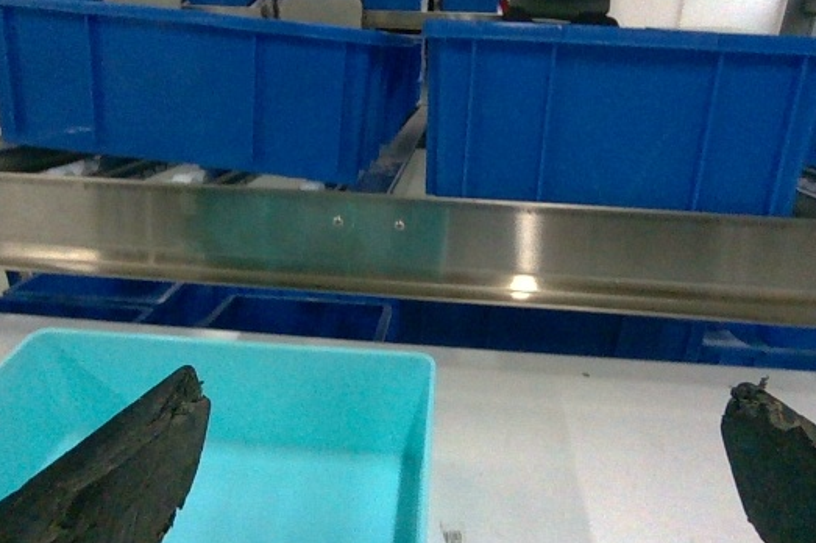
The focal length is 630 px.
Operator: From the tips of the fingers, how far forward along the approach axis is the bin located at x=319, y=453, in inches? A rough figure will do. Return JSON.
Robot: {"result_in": 11}
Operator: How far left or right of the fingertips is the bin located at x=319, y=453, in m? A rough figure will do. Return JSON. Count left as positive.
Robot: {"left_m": 0.08}
